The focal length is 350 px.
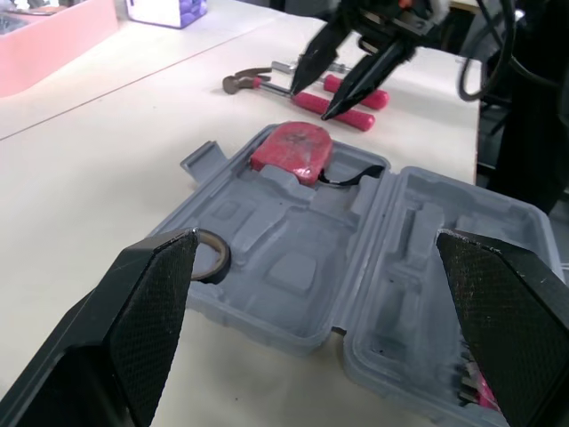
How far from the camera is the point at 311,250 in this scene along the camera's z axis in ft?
0.779

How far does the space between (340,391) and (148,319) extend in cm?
13.8

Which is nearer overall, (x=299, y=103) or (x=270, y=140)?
(x=270, y=140)

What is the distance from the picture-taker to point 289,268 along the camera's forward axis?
0.732ft

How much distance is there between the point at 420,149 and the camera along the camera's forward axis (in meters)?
0.377

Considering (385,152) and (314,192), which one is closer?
(314,192)

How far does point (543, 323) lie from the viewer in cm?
6.1

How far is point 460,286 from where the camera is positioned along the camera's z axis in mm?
91

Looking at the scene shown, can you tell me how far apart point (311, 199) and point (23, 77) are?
1.106ft

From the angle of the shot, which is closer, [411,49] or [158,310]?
[158,310]

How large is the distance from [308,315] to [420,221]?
0.121 m

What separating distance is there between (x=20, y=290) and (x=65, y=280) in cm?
2.3

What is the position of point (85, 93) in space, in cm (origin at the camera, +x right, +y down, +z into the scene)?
(-22.0, -13.1, 38.0)

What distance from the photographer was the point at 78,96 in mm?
374

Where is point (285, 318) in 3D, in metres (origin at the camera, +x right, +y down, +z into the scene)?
(0.000, 0.059, 0.196)

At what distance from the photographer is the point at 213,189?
0.857 feet

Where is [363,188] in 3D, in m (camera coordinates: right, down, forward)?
(0.062, -0.020, 0.283)

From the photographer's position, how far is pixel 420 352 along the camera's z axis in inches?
7.61

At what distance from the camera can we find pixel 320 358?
0.611 feet

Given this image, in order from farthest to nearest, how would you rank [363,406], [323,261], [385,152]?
[385,152], [323,261], [363,406]

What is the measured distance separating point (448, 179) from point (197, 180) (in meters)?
0.209

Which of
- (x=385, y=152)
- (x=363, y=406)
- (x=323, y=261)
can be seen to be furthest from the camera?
(x=385, y=152)

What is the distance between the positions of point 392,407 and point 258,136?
23.9cm
